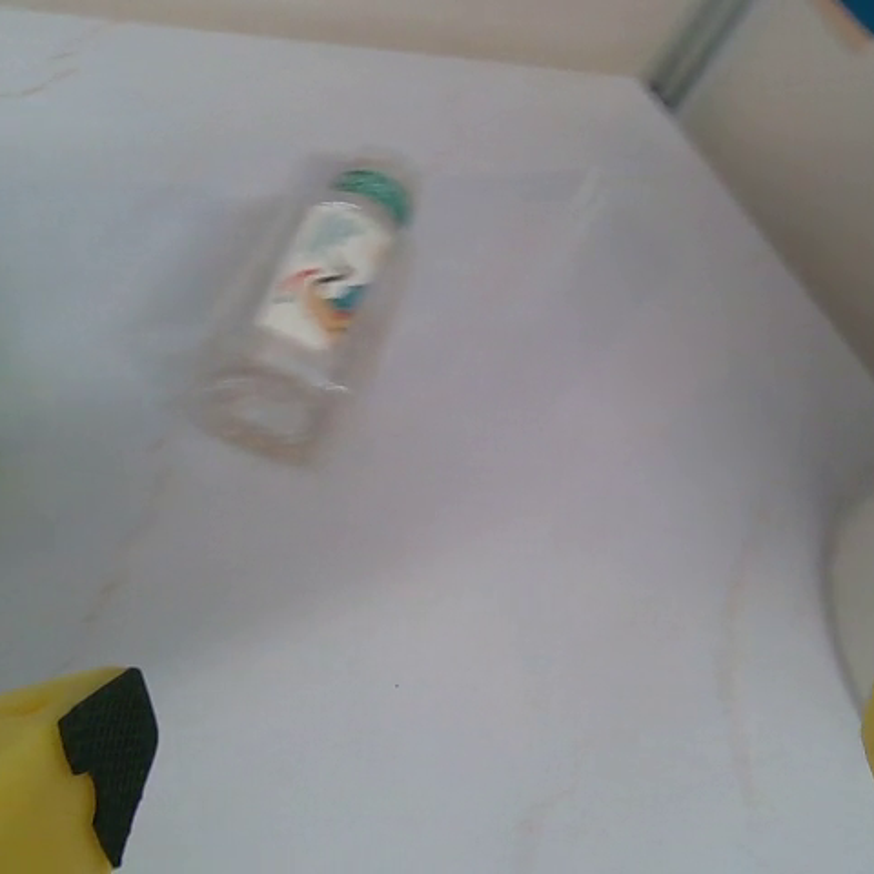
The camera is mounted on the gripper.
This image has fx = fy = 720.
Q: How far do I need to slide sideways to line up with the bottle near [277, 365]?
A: I'd say 7.8 cm left.
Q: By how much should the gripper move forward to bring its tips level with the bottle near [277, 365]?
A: I'd say 16.5 cm.
